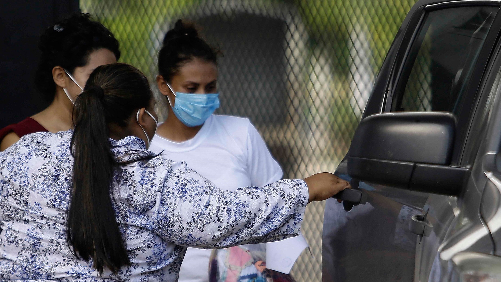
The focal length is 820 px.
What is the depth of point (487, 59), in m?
1.99
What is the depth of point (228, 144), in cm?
286.9
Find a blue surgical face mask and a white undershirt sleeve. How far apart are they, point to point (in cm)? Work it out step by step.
Blue surgical face mask: at (194, 107), depth ≈ 291.2 cm
White undershirt sleeve: at (260, 160), depth ≈ 290.8 cm
Difference across the image ≈ 30.5 cm
Depth difference = 291.2 - 290.8 = 0.4 cm
Distance = √(difference across the image² + depth difference²) = √(30.5² + 0.4²) = 30.5 cm
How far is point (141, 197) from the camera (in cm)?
204.0
